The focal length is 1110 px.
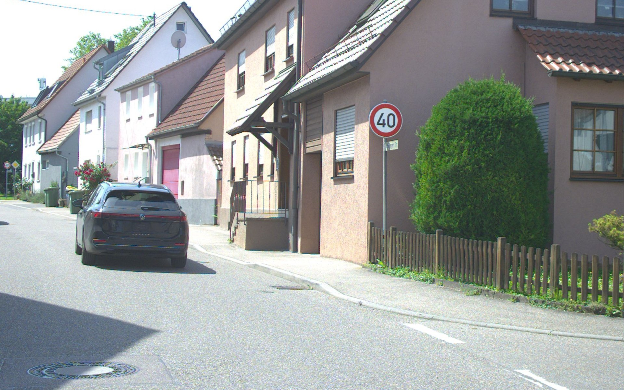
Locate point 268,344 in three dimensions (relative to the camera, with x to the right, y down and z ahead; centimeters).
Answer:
(-40, 147, 1070)

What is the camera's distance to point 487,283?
1544cm

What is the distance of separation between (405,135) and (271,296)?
4917 millimetres

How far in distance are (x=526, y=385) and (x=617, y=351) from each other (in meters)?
2.73

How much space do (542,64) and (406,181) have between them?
323 cm

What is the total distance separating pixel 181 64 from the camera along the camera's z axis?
2239 inches

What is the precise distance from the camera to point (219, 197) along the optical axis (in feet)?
129

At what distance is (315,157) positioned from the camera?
24.4 m

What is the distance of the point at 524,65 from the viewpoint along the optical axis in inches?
795

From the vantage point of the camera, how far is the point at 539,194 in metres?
17.5

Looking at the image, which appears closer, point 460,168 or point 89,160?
point 460,168

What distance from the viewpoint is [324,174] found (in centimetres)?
2435

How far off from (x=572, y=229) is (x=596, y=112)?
84.1 inches

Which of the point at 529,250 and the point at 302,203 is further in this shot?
the point at 302,203

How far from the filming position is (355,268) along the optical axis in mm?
19441

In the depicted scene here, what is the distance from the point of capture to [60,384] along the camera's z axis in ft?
27.2

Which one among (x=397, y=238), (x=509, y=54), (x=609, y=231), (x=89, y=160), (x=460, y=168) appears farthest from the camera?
(x=89, y=160)

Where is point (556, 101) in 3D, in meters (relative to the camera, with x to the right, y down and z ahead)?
(4.28, -1.55, 19.37)

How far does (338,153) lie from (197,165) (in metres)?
20.5

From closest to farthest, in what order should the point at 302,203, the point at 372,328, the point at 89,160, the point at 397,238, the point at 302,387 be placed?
the point at 302,387
the point at 372,328
the point at 397,238
the point at 302,203
the point at 89,160

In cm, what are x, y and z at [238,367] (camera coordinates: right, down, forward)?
(-59, 145, 921)

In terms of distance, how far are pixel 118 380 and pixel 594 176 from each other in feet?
41.3

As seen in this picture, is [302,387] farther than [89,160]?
No
